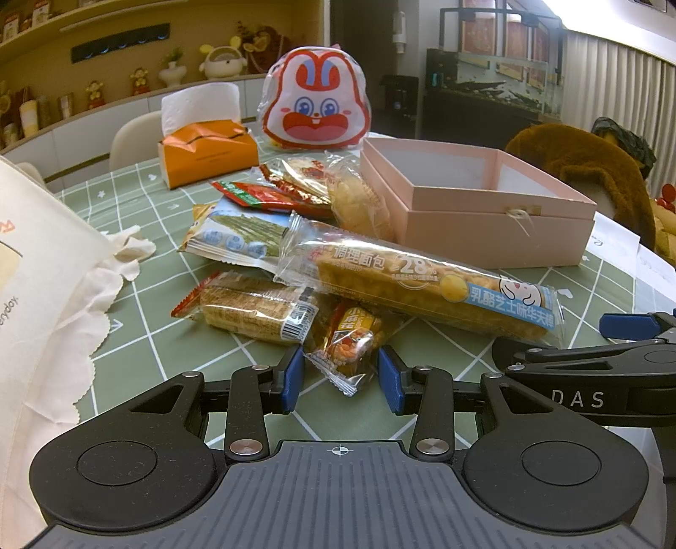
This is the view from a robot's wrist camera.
How far is the spot at pixel (398, 167) beyond the spot at pixel (111, 311) as seen from the camera? Answer in a sentence. Answer: That's about 7.1 inches.
From this vantage point, how far off is the spot at pixel (404, 337)? Answer in a sentence. Answer: I'd say 7.2 inches.
Where along the depth axis is the small orange snack packet at (350, 344), counting from the camera? Tell me briefly. Answer: Roughly 6.0 inches from the viewpoint.
Work out how far the spot at pixel (239, 75) is from the camera's viewpoint. Answer in a sentence. Answer: I'd estimate 47.4 inches.
closer one? the spot at pixel (428, 392) / the spot at pixel (117, 305)
Answer in a sentence. Answer: The spot at pixel (428, 392) is closer.
Camera-to-spot at pixel (475, 338) range? Tell me briefly. Answer: Maybe 7.1 inches.
